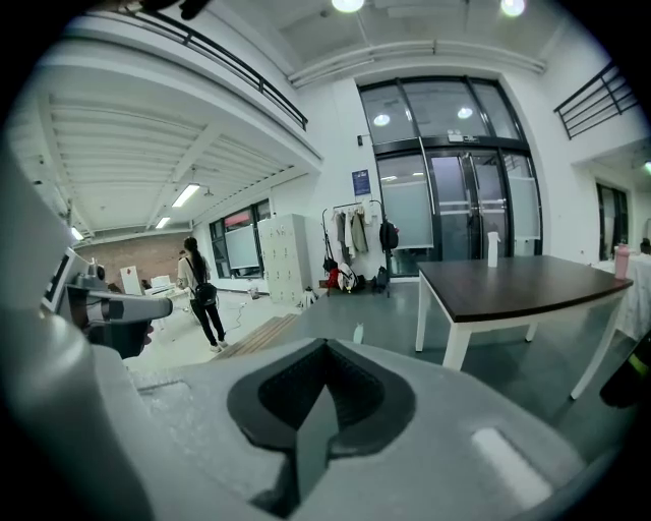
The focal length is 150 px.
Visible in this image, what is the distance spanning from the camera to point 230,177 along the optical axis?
8.759 feet

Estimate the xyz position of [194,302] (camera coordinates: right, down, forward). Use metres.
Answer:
(-1.794, 0.547, 1.680)

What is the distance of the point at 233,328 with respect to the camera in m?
2.34

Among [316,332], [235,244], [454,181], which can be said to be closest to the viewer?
[316,332]

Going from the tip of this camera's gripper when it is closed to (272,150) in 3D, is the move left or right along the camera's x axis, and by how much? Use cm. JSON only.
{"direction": "left", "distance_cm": 77.4}

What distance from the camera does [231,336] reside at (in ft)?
6.85

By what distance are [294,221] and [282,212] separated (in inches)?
27.89

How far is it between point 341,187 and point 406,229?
4.780ft

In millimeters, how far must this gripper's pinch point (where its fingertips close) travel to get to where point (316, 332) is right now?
1701

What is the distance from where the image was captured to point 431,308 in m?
1.69

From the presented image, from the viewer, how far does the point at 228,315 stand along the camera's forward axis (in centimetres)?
284.0

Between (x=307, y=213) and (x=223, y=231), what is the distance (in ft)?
11.30

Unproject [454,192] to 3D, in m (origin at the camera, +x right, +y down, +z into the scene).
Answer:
(2.342, -1.285, 2.234)

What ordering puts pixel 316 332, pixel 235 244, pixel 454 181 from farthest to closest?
pixel 235 244 > pixel 454 181 > pixel 316 332

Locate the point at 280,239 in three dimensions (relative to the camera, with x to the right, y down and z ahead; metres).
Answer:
(-0.902, -0.436, 2.875)

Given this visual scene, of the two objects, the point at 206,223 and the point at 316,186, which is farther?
the point at 206,223

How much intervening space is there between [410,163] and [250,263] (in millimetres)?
4697

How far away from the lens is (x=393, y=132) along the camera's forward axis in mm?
2383

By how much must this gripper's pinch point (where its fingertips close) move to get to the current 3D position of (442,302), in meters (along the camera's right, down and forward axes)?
(0.415, 0.089, 0.355)

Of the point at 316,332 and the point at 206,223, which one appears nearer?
the point at 316,332

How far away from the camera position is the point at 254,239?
13.466ft

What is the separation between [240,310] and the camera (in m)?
3.08

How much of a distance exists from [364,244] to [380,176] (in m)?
1.50

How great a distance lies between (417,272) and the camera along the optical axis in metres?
2.78

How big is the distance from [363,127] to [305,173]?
146.0 cm

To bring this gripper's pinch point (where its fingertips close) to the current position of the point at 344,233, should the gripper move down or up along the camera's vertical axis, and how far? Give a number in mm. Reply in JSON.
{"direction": "up", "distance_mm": 509}

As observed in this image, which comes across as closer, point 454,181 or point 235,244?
point 454,181
